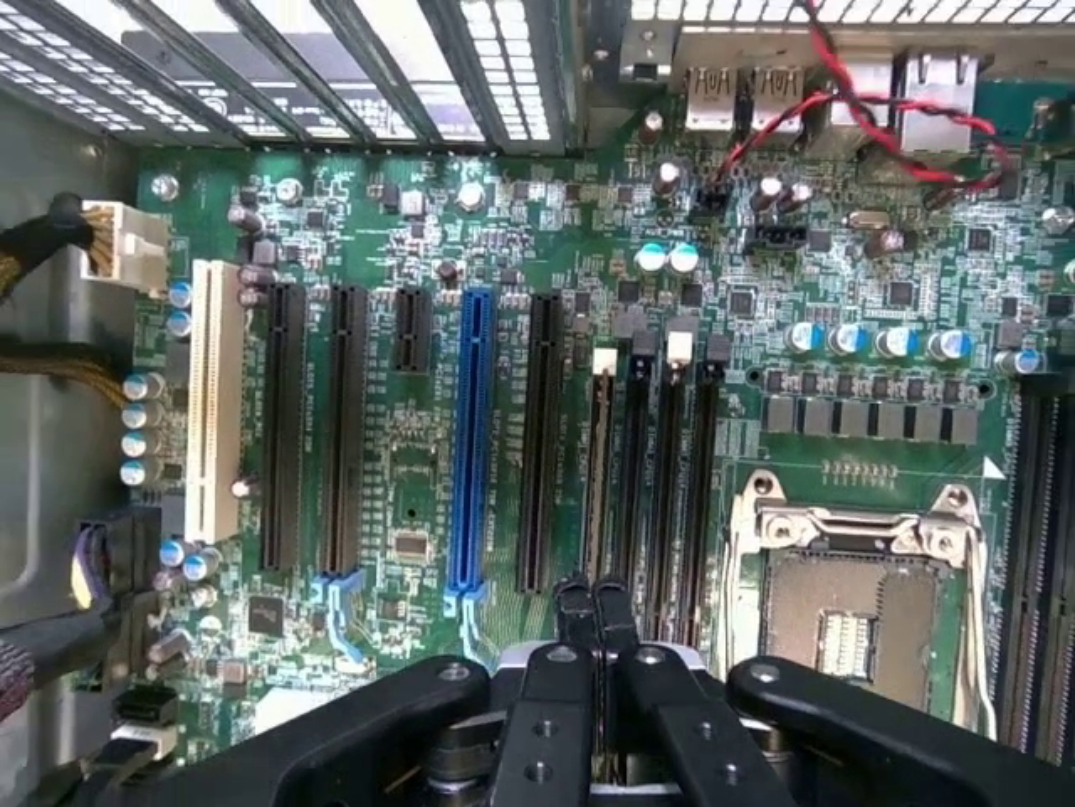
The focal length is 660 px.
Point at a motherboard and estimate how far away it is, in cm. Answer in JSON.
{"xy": [434, 387], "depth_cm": 20.8}
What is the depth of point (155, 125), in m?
0.194
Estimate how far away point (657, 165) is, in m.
0.198
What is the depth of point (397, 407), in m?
0.209
